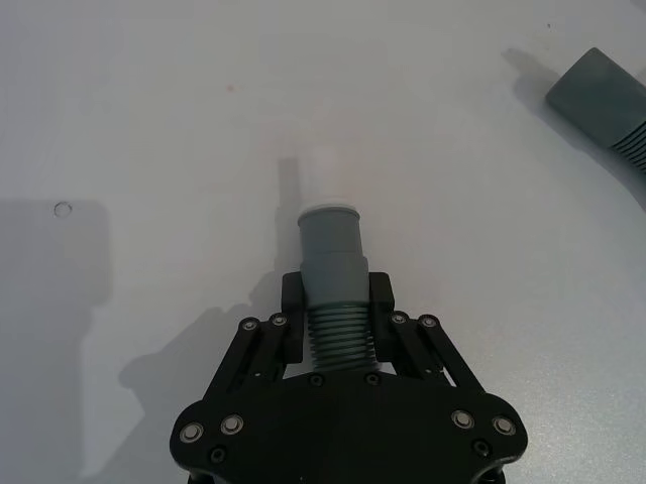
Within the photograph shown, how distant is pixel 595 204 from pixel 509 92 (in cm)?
7.4

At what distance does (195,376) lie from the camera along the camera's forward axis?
16.6cm

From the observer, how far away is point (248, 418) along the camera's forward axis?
100mm

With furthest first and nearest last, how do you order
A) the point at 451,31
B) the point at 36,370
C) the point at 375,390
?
the point at 451,31 → the point at 36,370 → the point at 375,390

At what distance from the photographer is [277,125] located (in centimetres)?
20.3

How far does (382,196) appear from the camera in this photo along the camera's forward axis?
19.4 cm

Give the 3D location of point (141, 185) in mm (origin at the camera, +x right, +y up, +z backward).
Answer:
(-86, 28, -189)

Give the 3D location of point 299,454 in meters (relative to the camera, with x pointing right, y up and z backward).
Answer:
(-0.005, -0.048, -0.090)

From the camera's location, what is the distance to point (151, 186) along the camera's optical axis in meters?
0.190

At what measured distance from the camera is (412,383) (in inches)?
4.34

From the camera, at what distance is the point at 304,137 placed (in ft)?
0.659

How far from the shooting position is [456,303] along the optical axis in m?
0.180

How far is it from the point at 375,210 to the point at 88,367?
14.4 cm

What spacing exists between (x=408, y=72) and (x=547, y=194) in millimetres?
97

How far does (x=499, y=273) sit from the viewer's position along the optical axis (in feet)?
0.608

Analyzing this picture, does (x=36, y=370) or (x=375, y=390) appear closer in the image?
(x=375, y=390)

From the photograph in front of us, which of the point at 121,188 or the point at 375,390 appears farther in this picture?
the point at 121,188

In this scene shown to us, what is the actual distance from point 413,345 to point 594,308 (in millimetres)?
106

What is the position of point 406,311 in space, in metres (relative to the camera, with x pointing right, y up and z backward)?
(0.038, -0.030, -0.178)

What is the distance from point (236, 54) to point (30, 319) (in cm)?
16.2

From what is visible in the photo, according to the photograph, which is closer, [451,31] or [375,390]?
[375,390]

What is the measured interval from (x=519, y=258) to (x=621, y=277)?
50 millimetres

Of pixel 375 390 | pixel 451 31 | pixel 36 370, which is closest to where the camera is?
pixel 375 390
